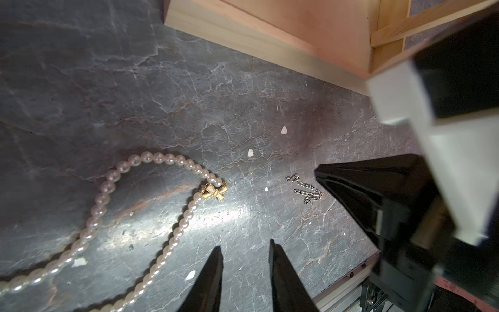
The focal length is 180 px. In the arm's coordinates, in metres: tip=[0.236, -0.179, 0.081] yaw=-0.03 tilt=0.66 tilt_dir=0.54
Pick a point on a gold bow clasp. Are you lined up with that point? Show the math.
Gold bow clasp: pixel (210, 192)
Where the gripper would land if it went straight down: (204, 207)
Gap right in the picture ≈ 0.005 m
Gap up in the picture ≈ 0.014 m
Picture right, in the arm's axes = (cos(yaw), sin(yaw)) = (cos(-0.03), sin(-0.03)) = (1.000, -0.030)
Picture up, in the arm's axes = (-sin(yaw), cos(yaw)) = (0.030, 1.000)
Move = gap right × picture right + gap up × picture up = 0.005 × (1.000, -0.030) + 0.014 × (0.030, 1.000) = (0.005, 0.014) m
New position = tip + move = (0.236, -0.179) + (0.005, 0.014) = (0.241, -0.165) m
Distance to move = √(0.005² + 0.014²) = 0.015 m
Lined up (within 0.02 m)? 0.015 < 0.02, so yes
